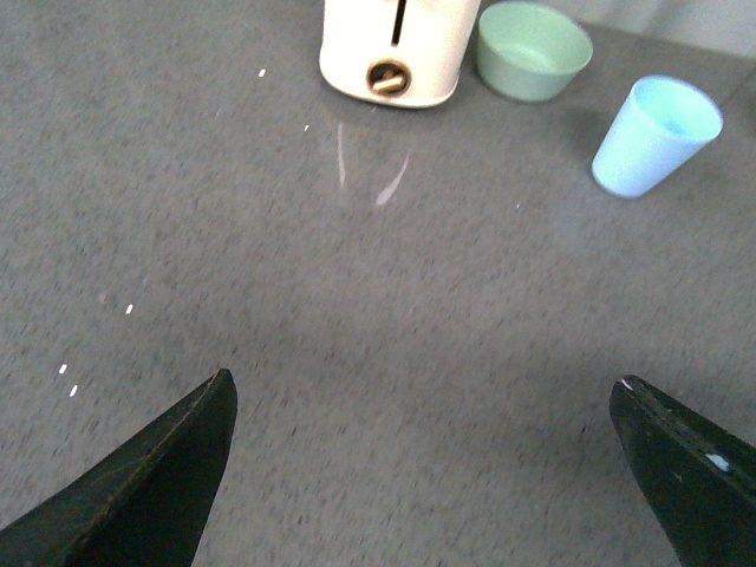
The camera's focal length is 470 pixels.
Prompt: How far is it, along the gripper's heading, from the fingertips to the cup at 655,135? Use inches.
Response: 12.0 in

Prompt: sideways move needed to align with the cup at 655,135? Use inches.
Response: 8.3 in to the right

